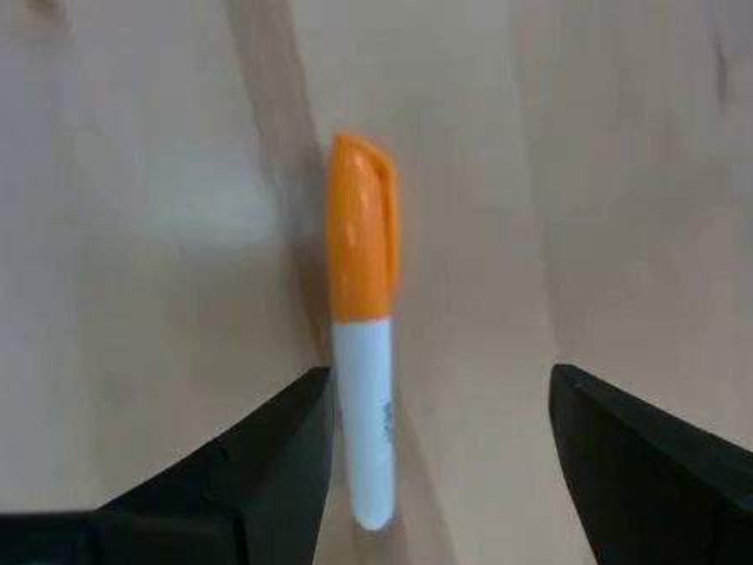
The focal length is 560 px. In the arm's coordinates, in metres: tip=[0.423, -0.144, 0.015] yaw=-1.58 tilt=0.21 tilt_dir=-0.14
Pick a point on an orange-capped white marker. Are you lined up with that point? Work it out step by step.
Orange-capped white marker: at (363, 340)
Where the gripper would land: (443, 372)
Gap right in the picture ≈ -0.018 m
Gap up in the picture ≈ 0.010 m
Picture right, in the arm's axes = (cos(yaw), sin(yaw)) = (cos(-1.58), sin(-1.58)) = (-0.009, -1.000)
Picture up, in the arm's axes = (-sin(yaw), cos(yaw)) = (1.000, -0.009)
Move = gap right × picture right + gap up × picture up = -0.018 × (-0.009, -1.000) + 0.010 × (1.000, -0.009) = (0.010, 0.018) m
New position = tip + move = (0.423, -0.144) + (0.010, 0.018) = (0.433, -0.126) m
Distance to move = √(0.010² + 0.018²) = 0.021 m
Lined up (within 0.02 m)? 0.021 ≥ 0.02, so no
